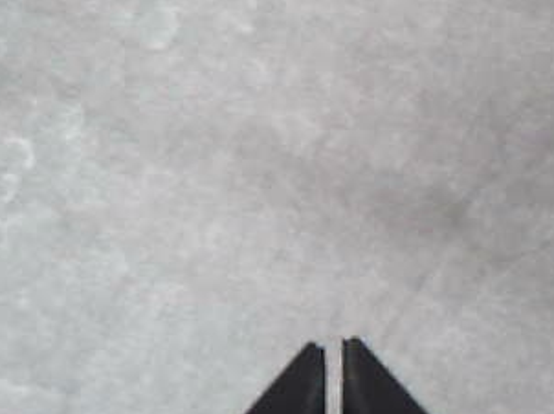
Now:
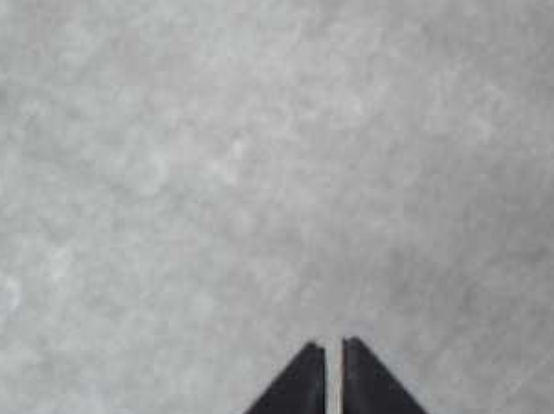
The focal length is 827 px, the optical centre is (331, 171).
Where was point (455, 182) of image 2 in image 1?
[486, 21]
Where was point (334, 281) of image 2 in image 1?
[358, 130]
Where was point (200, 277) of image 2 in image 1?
[218, 131]
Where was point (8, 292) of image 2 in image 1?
[21, 152]
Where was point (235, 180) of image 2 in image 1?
[250, 28]
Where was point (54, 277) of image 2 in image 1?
[67, 136]
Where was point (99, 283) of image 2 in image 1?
[114, 140]
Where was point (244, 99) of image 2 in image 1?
out of view
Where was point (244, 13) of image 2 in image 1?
out of view
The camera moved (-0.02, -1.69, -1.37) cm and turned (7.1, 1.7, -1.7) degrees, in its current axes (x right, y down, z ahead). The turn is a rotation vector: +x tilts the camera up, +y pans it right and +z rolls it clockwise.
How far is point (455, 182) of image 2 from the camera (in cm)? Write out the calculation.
In image 1: (486, 21)
Lens distortion: small
With the camera's turn undone = (486, 21) rotated by (-7.1, -1.7, 1.7) degrees = (461, 130)
Disparity in y = 130 - 182 = -52 px
Pixels from centre = 130 - 171 = -41 px
Depth = (focal length × move down - pixels from centre × move ahead) / disparity = (827 × (-1.69) - (-41) × (-1.37)) / (-52) = (-1397.63 - 56.17) / (-52) = -1453.8 / (-52) = 28.0 cm
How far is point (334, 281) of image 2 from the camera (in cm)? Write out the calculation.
In image 1: (358, 130)
Lens distortion: small
With the camera's turn undone = (358, 130) rotated by (-7.1, -1.7, 1.7) degrees = (333, 233)
Disparity in y = 233 - 281 = -48 px
Pixels from centre = 233 - 171 = 62 px
Depth = (focal length × move down - pixels from centre × move ahead) / disparity = (827 × (-1.69) - 62 × (-1.37)) / (-48) = (-1397.63 - (-84.94)) / (-48) = -1312.69 / (-48) = 27.3 cm
